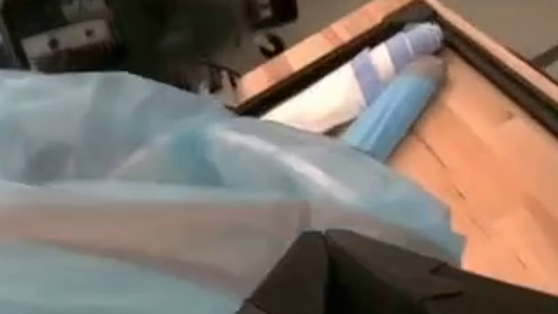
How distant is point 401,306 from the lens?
0.237ft

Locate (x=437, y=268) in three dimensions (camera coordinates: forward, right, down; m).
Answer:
(0.082, 0.023, 0.016)

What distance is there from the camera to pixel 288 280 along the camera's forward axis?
81mm

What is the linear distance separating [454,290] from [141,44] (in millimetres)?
257

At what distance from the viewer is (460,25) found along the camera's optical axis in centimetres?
71.6

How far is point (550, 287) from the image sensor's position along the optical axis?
1.423 ft

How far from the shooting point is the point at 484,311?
6.1 cm

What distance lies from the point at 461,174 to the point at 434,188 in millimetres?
30

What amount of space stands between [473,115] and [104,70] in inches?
16.77

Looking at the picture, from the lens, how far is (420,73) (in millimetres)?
653

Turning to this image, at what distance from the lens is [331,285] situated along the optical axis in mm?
81

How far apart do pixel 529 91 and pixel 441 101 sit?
0.098 m

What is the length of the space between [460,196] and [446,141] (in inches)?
3.23

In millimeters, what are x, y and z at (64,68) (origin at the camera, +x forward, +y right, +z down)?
(296, -114, -47)

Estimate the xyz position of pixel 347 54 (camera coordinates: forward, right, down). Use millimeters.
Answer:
(804, 98, -146)

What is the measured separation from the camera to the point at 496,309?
0.203ft

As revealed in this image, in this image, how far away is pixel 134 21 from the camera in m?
0.292

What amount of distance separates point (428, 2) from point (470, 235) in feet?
1.363
